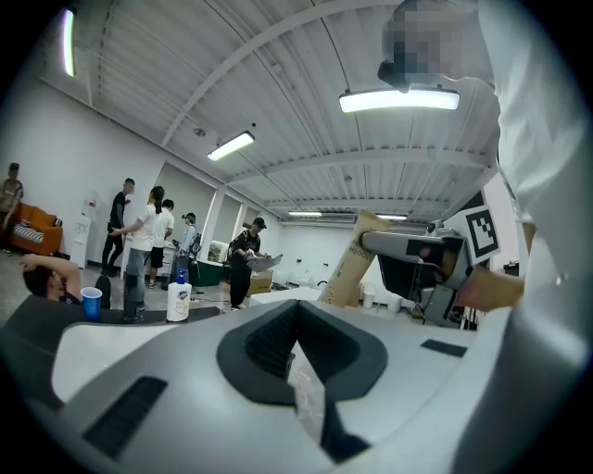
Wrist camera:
Along the camera's viewing axis, the point at (x=388, y=303) is 12ft out.
From where the picture was taken, the point at (x=422, y=212) is about 10ft away.
The distance separating the point at (x=401, y=227) and the point at (x=349, y=179) is roughly 9ft.
The distance from the camera to the point at (x=201, y=261) is 9ft.
The point at (x=368, y=289) sits 13ft from the camera.
The Euclidean distance from the point at (x=368, y=289) to the point at (x=201, y=261) measures 16ft.
The point at (x=349, y=179) appears at a camera distance of 9ft.
The point at (x=393, y=139) appears at a camera distance of 5ft.
